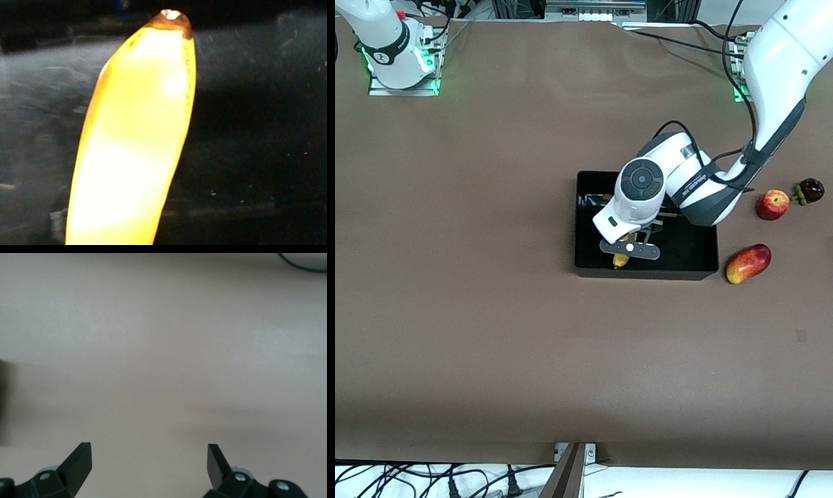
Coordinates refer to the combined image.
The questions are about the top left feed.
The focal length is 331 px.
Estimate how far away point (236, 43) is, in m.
0.161
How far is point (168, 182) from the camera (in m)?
0.113
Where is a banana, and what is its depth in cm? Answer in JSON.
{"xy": [130, 165], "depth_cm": 10.8}
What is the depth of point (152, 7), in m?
0.157
